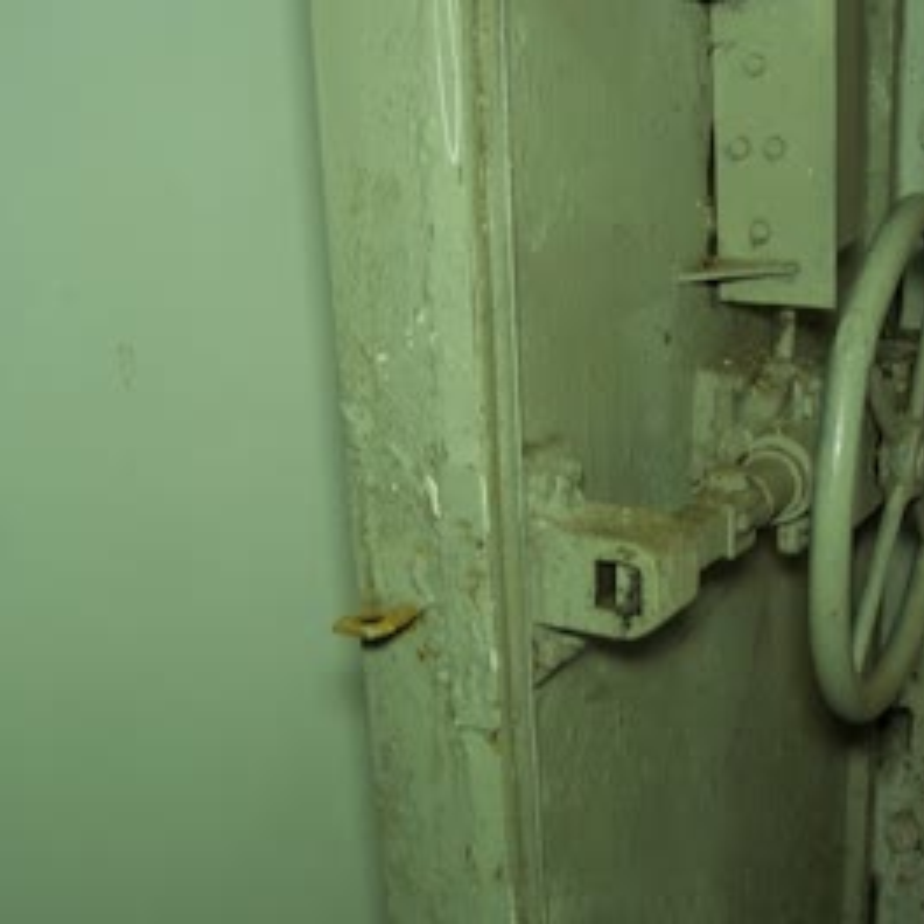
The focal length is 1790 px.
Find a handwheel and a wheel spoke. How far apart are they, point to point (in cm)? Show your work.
Handwheel: at (904, 463), depth ≈ 133.2 cm
Wheel spoke: at (876, 575), depth ≈ 131.7 cm
Offset in the image plane ≈ 8.6 cm
Depth offset = 133.2 - 131.7 = 1.5 cm
Straight-line distance = sqrt(offset in the image plane^2 + depth offset^2) = sqrt(8.6^2 + 1.5^2) = 8.7 cm
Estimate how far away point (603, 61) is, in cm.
118.7
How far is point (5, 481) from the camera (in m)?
1.153
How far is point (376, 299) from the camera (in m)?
1.094
